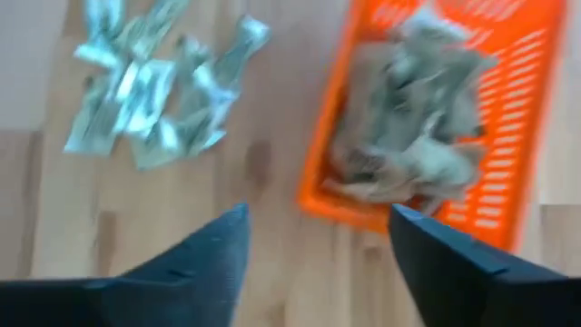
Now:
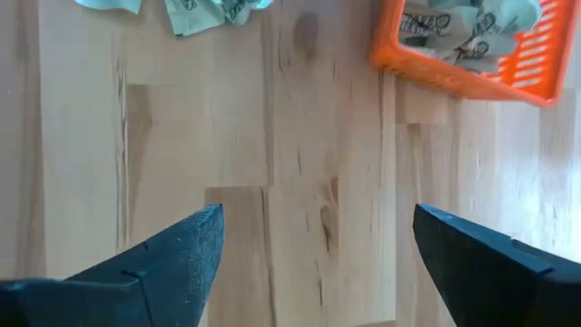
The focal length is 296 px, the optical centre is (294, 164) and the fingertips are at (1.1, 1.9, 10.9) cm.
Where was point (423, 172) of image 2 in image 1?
[384, 300]
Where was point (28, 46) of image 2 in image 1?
[32, 185]
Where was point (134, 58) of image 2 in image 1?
[107, 190]
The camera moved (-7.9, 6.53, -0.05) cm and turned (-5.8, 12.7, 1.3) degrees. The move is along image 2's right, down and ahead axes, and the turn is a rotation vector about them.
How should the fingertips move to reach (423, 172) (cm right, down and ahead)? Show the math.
Match in image 1: (384, 300)
Lens distortion: small
Corrected for the turn = (384, 300) rotated by (5.8, -12.7, -1.3) degrees = (316, 259)
Disparity in x = 316 - 423 = -107 px
Pixels from centre = 316 - 294 = 22 px
Depth = (focal length × move right - pixels from centre × move ahead) / disparity = (296 × (-7.9) - 22 × (-0.05)) / (-107) = (-2338.4 - (-1.1)) / (-107) = -2337.3 / (-107) = 21.8 cm
Right of the camera = (x - centre x) × depth / focal length = (423 - 294) × 21.8 / 296 = 9.5 cm
Down from the camera = (y - centre y) × depth / focal length = (172 - 164) × 21.8 / 296 = 0.6 cm
Offset = (right, down, depth) - fingertips = (9.5, 0.6, 21.8) - (1.1, 1.9, 10.9) = (8.4, -1.3, 10.9) cm
Between the fingers? no
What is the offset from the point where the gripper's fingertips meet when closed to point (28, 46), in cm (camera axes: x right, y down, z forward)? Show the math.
Match in image 1: (32, 185)
Lens distortion: small
Corrected for the turn = (32, 185) rotated by (5.8, -12.7, -1.3) degrees = (-115, 165)
Disparity in x = -115 - 28 = -143 px
Pixels from centre = -115 - 294 = -409 px
Depth = (focal length × move right - pixels from centre × move ahead) / disparity = (296 × (-7.9) - (-409) × (-0.05)) / (-143) = (-2338.4 - 20.45) / (-143) = -2358.85 / (-143) = 16.5 cm
Right of the camera ≈ -15.0 cm
Down from the camera ≈ -6.6 cm
Offset = (right, down, depth) - fingertips = (-15.0, -6.6, 16.5) - (1.1, 1.9, 10.9) = (-16.1, -8.5, 5.6) cm
Between the fingers? no
